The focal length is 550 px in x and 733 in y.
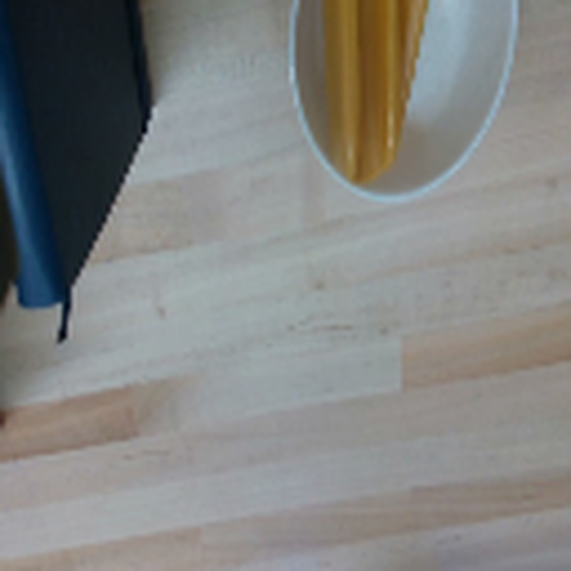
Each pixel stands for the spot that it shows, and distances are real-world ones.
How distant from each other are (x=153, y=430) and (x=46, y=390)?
7.8 cm

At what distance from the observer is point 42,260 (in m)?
0.172

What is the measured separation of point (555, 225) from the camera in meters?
0.355

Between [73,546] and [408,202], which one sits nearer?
[408,202]

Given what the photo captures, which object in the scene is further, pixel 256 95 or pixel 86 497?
pixel 86 497

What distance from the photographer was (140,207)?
1.140ft

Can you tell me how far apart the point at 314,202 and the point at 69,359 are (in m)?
0.192

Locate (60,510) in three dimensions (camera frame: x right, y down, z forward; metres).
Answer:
(-0.179, 0.135, 0.441)

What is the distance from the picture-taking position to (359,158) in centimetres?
30.5

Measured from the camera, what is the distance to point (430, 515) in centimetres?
45.0

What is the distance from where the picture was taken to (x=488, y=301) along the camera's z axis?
37.6 centimetres

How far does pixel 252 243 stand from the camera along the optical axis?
358mm

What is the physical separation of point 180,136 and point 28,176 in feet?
0.561

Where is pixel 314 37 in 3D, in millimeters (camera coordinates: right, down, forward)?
(15, -99, 297)

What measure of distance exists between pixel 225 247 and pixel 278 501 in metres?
0.174

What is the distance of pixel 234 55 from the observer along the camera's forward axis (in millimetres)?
314

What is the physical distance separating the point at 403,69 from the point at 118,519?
33.5cm

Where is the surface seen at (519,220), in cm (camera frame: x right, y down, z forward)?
(14.9, -3.0, 35.4)

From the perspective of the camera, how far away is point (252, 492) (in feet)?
1.439

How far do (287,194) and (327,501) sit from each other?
0.661 feet

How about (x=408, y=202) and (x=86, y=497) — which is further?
(x=86, y=497)
